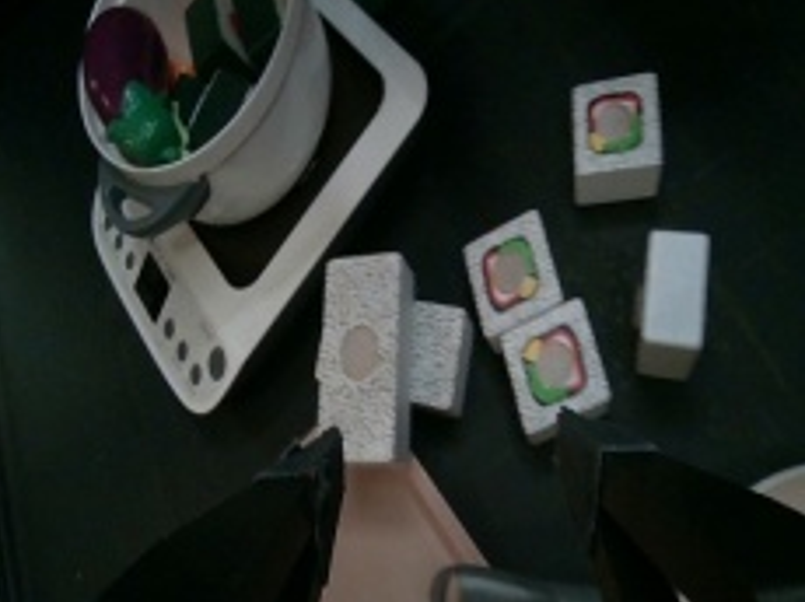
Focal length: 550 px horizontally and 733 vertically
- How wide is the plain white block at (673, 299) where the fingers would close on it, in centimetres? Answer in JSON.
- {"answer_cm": 2.5}
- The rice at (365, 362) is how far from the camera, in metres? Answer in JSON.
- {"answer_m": 0.250}
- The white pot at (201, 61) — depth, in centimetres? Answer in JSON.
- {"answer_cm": 27.5}
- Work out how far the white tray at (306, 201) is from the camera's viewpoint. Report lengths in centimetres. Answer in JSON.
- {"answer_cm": 29.6}
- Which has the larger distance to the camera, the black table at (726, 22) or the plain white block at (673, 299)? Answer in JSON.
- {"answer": "black table"}
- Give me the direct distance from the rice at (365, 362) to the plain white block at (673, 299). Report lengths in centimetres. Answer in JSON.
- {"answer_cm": 13.2}
